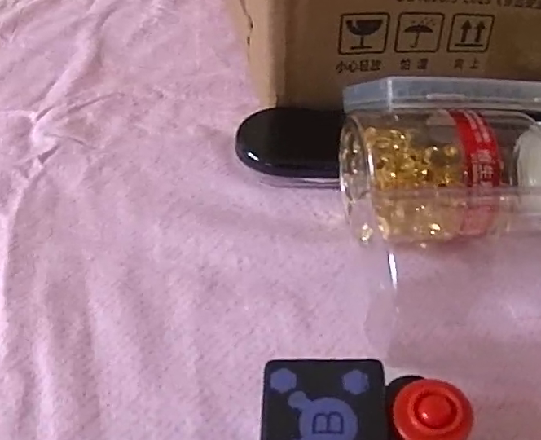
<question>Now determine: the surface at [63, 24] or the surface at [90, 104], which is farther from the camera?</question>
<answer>surface at [63, 24]</answer>
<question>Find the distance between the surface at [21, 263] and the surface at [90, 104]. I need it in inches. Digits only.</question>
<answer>4.0</answer>
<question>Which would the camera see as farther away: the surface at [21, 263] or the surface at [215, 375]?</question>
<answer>surface at [21, 263]</answer>
